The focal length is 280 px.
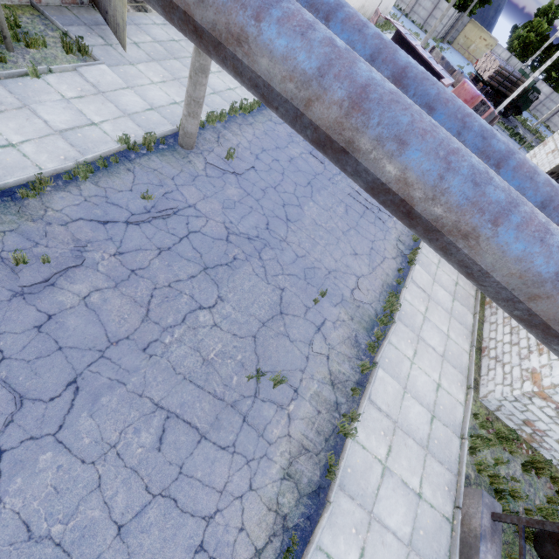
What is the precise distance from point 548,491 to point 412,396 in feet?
16.3

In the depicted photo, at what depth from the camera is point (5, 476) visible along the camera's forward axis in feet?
12.7

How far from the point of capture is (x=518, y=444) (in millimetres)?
8203

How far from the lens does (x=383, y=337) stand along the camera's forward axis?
8141 mm

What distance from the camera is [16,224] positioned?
5488 millimetres

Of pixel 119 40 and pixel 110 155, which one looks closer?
pixel 110 155

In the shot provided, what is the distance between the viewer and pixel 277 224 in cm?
857

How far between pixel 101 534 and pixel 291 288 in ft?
18.7

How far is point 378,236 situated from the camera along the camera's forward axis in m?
10.6

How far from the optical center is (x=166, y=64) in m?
10.2

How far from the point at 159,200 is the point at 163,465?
19.1 feet

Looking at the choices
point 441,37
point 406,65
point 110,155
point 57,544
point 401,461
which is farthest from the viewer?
point 441,37

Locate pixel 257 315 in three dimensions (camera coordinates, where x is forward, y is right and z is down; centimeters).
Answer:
(675, -54, 87)

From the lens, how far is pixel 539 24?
4734 centimetres

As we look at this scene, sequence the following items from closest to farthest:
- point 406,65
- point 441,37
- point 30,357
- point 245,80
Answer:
point 245,80, point 406,65, point 30,357, point 441,37

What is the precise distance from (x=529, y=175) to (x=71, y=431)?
21.6 feet

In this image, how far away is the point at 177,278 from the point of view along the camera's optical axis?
6.36 metres

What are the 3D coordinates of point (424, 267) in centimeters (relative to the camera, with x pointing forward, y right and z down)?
(1086, 565, -46)

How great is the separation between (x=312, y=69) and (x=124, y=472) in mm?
5729

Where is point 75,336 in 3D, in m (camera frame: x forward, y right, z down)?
(5.00, -3.65, 1.02)

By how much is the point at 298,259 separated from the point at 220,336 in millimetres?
3348

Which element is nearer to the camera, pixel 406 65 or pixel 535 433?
pixel 406 65
